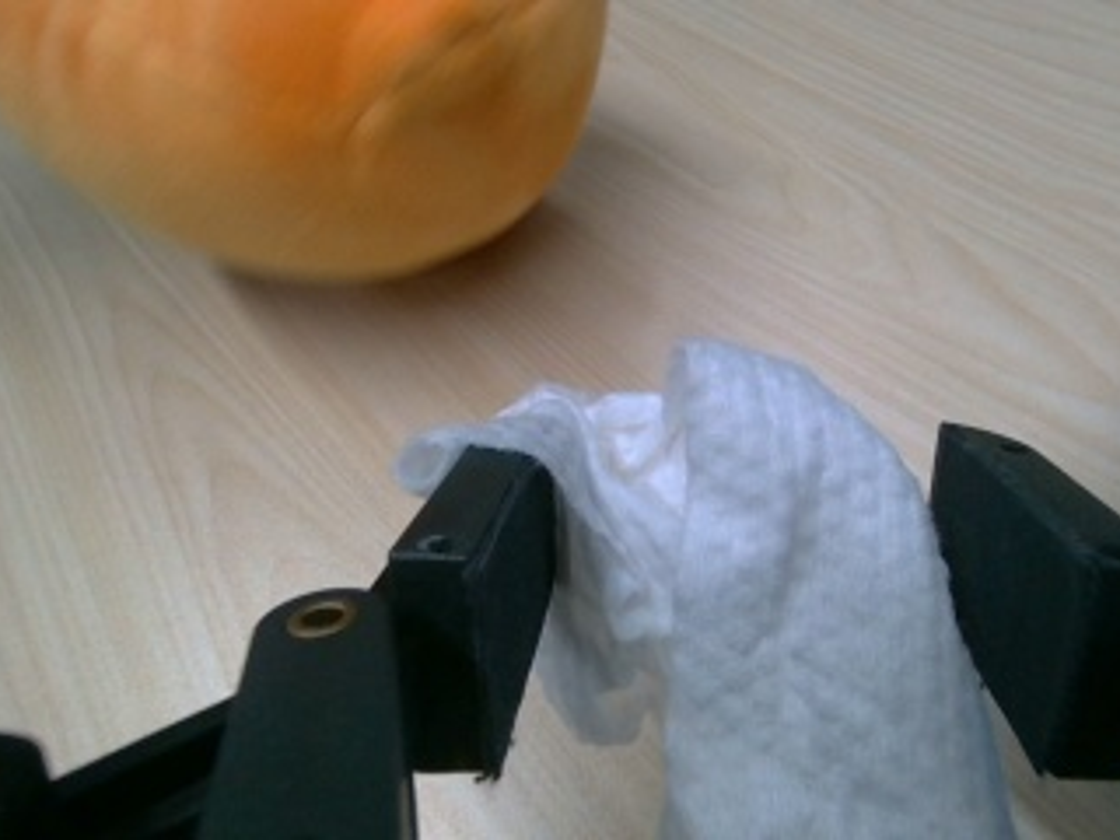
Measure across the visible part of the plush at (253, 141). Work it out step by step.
Physical span: about 11.6 cm
Endpoints: (26, 141), (575, 141)
Span in pixels = 575 - 26 = 549 px
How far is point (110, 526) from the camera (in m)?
0.18
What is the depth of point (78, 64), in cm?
14.0
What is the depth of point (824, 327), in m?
0.20
